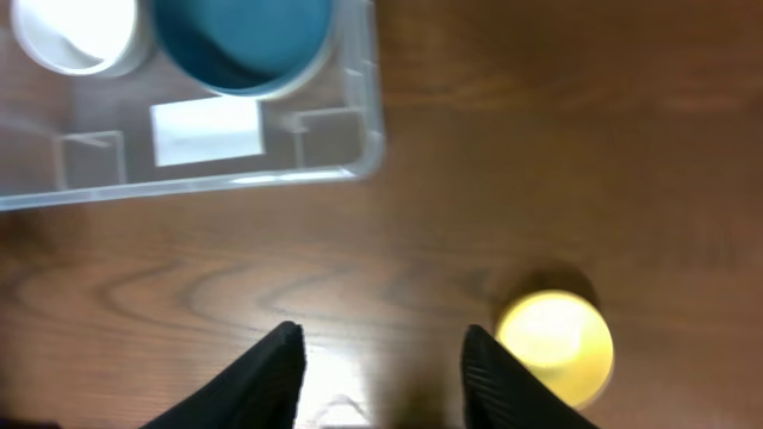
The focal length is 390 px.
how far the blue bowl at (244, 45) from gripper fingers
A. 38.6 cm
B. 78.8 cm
A. 38.6 cm

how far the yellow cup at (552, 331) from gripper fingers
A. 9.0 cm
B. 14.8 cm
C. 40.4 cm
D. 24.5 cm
C. 40.4 cm

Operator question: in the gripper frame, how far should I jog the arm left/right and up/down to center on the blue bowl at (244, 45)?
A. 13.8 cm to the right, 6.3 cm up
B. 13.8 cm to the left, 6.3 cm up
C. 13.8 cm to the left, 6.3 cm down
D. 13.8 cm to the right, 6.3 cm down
B. 13.8 cm to the left, 6.3 cm up

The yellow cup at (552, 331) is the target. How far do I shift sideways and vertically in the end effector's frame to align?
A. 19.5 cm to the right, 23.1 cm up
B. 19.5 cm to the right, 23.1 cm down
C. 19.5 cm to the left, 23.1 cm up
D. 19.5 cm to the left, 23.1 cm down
B. 19.5 cm to the right, 23.1 cm down

